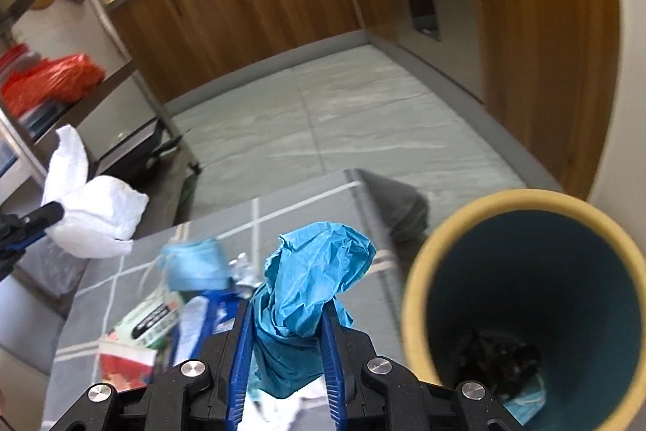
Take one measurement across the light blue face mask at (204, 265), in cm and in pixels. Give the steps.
Physical size ≈ 7.0 cm
Edges: (165, 270), (228, 262)
Size in the image = √((228 − 165)² + (270 − 262)²) = 64 px
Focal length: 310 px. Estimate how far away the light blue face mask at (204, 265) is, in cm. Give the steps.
Distance = focal length × physical size ÷ size in the image = 310 × 7.0 ÷ 64 = 33.9 cm
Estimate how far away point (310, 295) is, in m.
0.108
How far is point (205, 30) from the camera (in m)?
1.316
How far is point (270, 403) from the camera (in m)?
0.232
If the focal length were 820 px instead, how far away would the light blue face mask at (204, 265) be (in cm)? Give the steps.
Distance = focal length × physical size ÷ size in the image = 820 × 7.0 ÷ 64 = 89.7 cm
